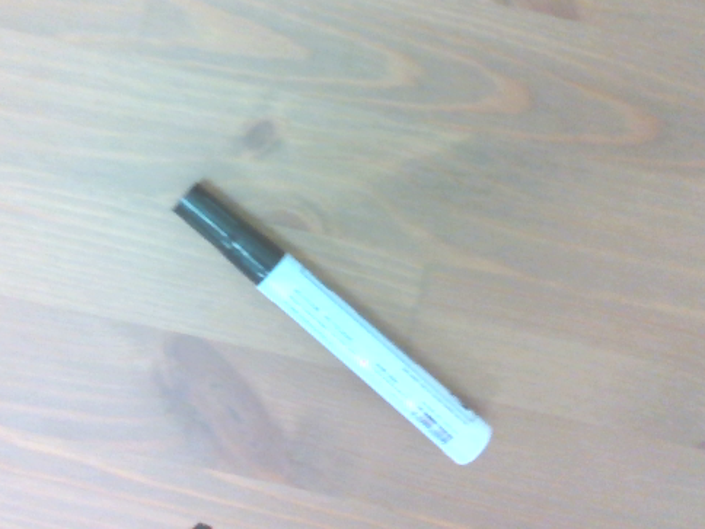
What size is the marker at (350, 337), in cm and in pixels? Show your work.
True size ≈ 12.7 cm
Endpoints: (187, 194), (480, 451)
Apparent size = √((480 - 187)² + (451 - 194)²) = 390 px
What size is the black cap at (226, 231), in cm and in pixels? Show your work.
True size ≈ 3.7 cm
Endpoints: (185, 195), (271, 269)
Apparent size = √((271 - 185)² + (269 - 195)²) = 113 px
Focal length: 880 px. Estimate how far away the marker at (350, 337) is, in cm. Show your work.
Distance from the camera = focal length · true size / apparent size = 880 · 12.7 / 390 = 28.7 cm
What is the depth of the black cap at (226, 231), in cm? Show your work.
Distance from the camera = focal length · true size / apparent size = 880 · 3.7 / 113 = 28.8 cm
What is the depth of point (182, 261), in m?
0.302
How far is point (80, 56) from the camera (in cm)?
29.8
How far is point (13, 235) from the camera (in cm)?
30.2
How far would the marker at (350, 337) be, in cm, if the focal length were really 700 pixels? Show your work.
Distance from the camera = focal length · true size / apparent size = 700 · 12.7 / 390 = 22.8 cm
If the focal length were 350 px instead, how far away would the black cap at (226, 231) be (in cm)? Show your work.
Distance from the camera = focal length · true size / apparent size = 350 · 3.7 / 113 = 11.5 cm
